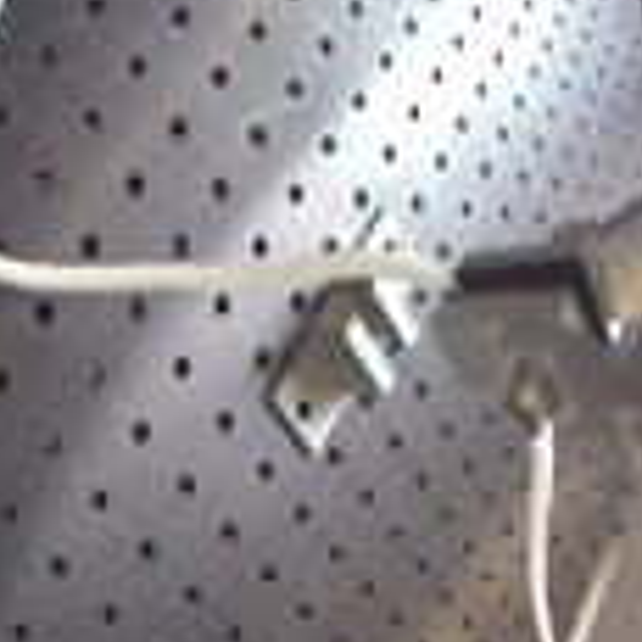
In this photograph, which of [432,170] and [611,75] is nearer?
[432,170]

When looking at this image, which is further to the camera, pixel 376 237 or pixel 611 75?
pixel 611 75

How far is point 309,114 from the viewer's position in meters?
0.250

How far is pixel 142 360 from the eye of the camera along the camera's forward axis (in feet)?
0.700

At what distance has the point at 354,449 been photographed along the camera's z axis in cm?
26.7

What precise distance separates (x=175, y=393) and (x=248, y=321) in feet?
0.123

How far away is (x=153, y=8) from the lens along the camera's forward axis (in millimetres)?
210

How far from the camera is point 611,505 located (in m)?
0.400

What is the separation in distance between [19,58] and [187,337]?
10.2 cm

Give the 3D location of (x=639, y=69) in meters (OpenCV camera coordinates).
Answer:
(0.259, -0.154, 0.414)

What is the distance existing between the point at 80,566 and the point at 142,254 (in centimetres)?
9.2

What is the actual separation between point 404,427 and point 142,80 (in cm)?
17.0

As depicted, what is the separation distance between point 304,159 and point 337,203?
0.022m

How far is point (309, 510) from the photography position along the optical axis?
25.5cm

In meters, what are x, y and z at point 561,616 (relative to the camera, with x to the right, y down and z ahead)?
(0.166, 0.155, 0.365)

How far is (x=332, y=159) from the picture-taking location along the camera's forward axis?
257mm

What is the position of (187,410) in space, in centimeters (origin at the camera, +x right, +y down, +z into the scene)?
(-5.2, 2.6, 22.3)

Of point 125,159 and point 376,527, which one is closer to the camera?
point 125,159

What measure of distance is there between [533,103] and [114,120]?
0.812 ft

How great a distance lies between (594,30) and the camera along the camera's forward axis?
375 millimetres

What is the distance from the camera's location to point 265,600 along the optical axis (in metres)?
0.243

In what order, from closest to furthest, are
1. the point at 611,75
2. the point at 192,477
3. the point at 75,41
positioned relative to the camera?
the point at 75,41 < the point at 192,477 < the point at 611,75

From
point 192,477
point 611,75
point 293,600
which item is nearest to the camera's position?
point 192,477
